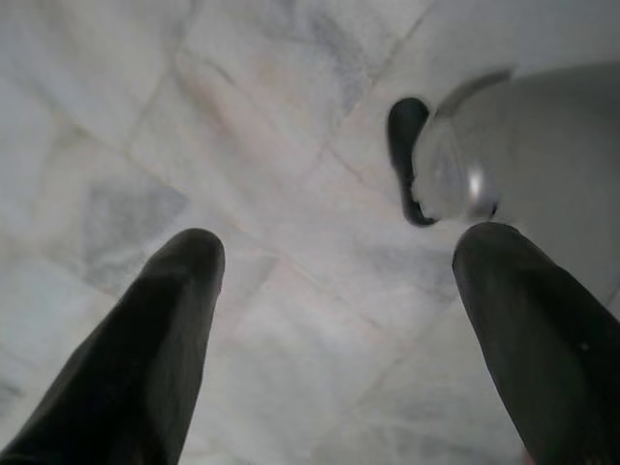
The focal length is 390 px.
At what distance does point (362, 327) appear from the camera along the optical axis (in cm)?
65.2

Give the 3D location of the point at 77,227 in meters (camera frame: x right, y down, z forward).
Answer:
(-0.394, -0.018, 0.645)

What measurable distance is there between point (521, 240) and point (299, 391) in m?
0.663

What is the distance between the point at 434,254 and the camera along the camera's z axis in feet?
1.998

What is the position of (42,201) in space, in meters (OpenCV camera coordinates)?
(-0.451, -0.060, 0.639)

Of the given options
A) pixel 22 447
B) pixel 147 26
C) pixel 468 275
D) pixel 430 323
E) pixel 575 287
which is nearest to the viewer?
pixel 22 447

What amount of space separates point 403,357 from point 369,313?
0.323 feet

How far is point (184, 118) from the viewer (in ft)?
1.912

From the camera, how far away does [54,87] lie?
589 mm

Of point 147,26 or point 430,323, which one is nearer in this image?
point 147,26

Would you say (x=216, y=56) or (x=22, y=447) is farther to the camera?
(x=216, y=56)

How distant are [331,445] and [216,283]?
715 mm

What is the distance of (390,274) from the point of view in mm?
624

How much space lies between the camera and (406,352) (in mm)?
655

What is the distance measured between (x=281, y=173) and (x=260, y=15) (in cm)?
22.1

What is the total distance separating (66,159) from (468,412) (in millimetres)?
788

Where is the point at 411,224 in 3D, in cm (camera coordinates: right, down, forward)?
(14.9, -2.0, 60.2)

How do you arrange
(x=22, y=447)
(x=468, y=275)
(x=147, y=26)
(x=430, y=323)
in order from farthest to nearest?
1. (x=430, y=323)
2. (x=147, y=26)
3. (x=468, y=275)
4. (x=22, y=447)

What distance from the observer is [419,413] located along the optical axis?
682mm

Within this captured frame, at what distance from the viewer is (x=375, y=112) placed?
55.7cm

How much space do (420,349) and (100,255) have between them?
56.0 cm

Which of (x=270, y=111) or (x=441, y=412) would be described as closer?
(x=270, y=111)

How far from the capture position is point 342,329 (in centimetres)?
65.5
